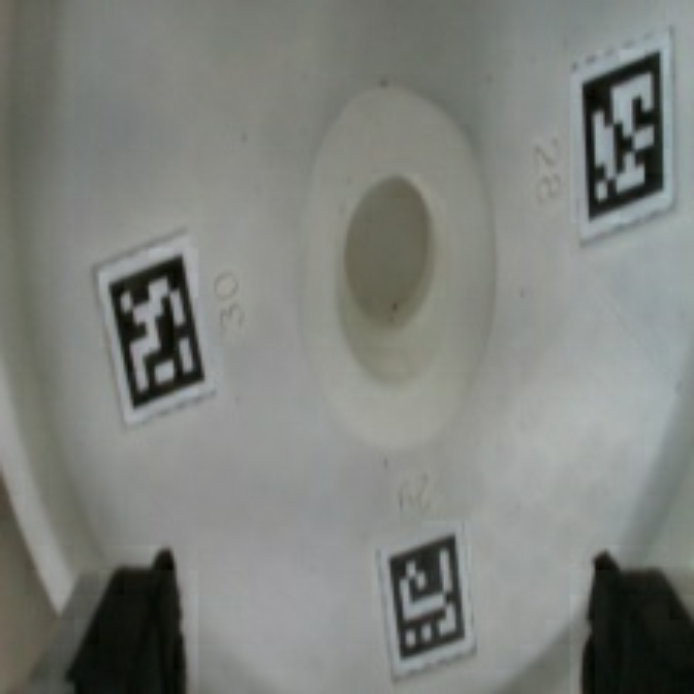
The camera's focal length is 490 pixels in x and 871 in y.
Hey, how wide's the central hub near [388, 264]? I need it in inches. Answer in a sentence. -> The width of the central hub near [388, 264] is 0.9 in.
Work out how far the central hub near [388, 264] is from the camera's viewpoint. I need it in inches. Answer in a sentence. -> The central hub near [388, 264] lies at roughly 5.1 in from the camera.
